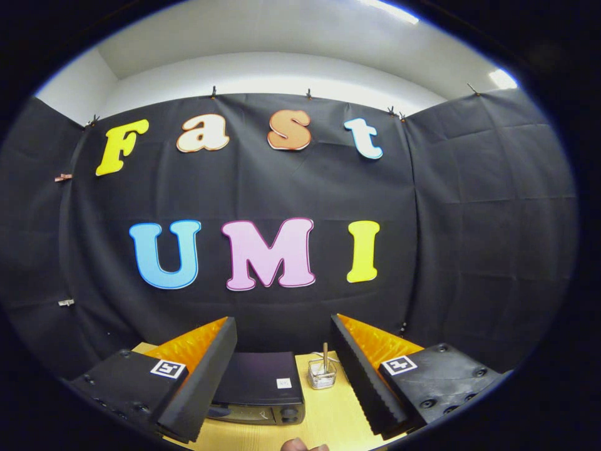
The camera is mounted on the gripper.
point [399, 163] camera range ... 1090 mm.
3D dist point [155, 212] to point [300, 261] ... 673 mm.
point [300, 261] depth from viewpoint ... 838 mm.
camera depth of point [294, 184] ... 886 mm.
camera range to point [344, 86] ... 1153 mm.
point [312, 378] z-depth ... 452 mm.
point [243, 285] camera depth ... 776 mm.
